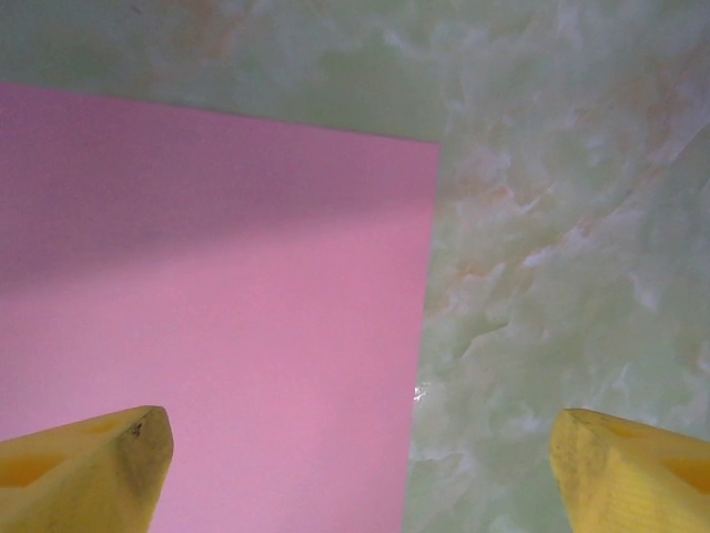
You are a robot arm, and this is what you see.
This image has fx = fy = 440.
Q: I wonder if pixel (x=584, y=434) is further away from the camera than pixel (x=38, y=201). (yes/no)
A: No.
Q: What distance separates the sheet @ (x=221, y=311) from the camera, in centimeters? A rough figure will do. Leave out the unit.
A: 16
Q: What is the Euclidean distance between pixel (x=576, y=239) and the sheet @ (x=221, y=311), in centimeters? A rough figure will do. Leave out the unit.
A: 16
